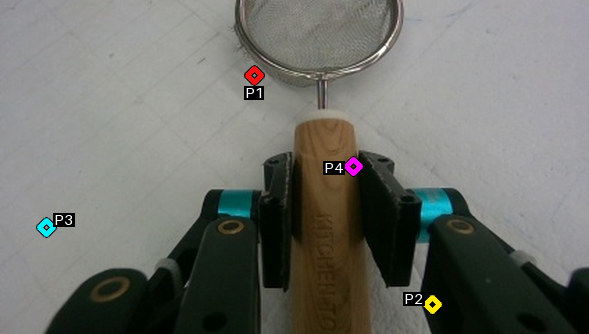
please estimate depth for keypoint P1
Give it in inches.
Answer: approximately 5.2 inches
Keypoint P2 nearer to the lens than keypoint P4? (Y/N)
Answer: Y
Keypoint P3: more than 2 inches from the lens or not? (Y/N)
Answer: Y
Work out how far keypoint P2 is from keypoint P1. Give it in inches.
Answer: approximately 4.2 inches
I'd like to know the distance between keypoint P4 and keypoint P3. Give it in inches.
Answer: approximately 4.6 inches
